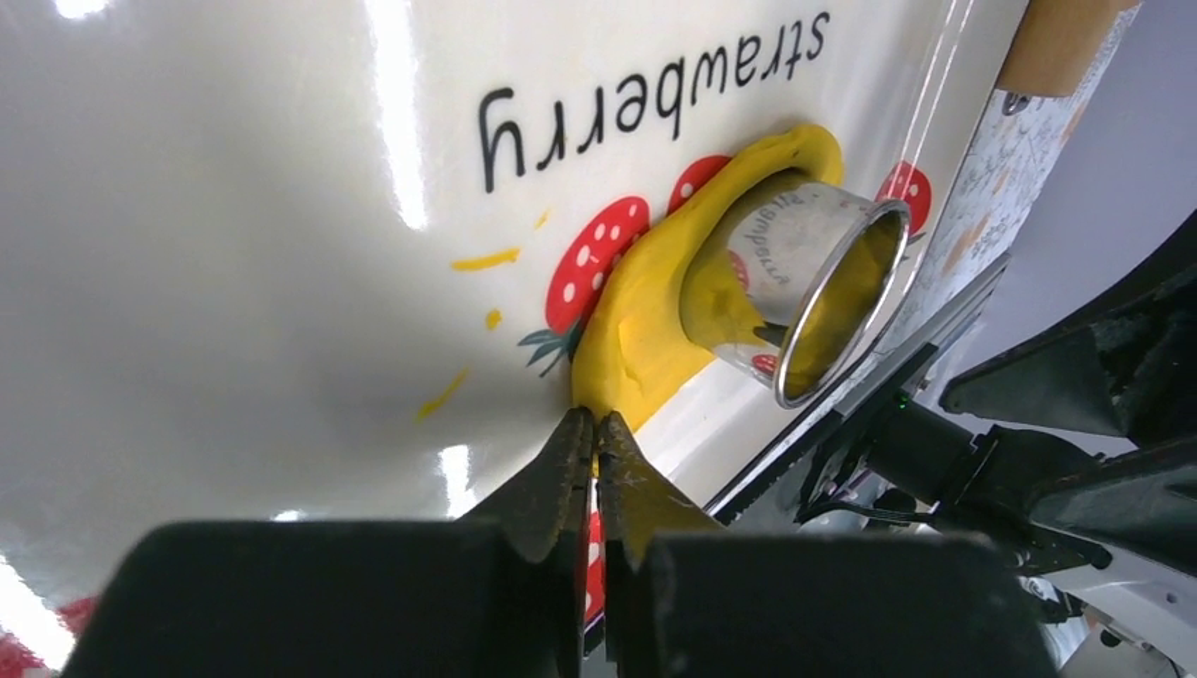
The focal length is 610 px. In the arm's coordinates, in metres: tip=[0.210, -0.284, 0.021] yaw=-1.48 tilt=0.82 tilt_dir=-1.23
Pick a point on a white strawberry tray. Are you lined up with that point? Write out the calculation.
White strawberry tray: pixel (335, 191)
Where the gripper would land if it went straight down: (575, 409)
Gap right in the image ≈ -0.042 m
Gap up in the image ≈ 0.074 m
Image right, in the arm's axes = (cos(yaw), sin(yaw)) = (cos(-1.48), sin(-1.48)) = (0.091, -0.996)
Image up, in the arm's axes = (-sin(yaw), cos(yaw)) = (0.996, 0.091)
Move = gap right × image right + gap up × image up = -0.042 × (0.091, -0.996) + 0.074 × (0.996, 0.091) = (0.070, 0.049) m
Target = tip + move = (0.210, -0.284) + (0.070, 0.049) = (0.280, -0.235) m
Length of the move = √(0.070² + 0.049²) = 0.085 m
Lined up (within 0.02 m)? 0.085 ≥ 0.02, so no
